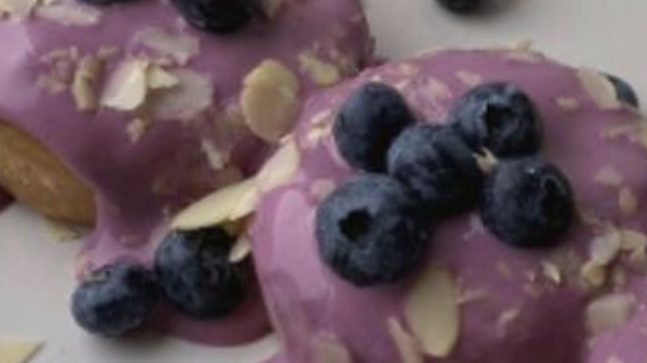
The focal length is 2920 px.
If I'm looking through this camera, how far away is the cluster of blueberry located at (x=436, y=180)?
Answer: approximately 0.422 m
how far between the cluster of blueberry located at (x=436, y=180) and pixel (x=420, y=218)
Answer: approximately 0.006 m
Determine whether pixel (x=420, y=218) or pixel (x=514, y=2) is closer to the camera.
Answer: pixel (x=420, y=218)
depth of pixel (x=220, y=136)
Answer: approximately 0.455 m
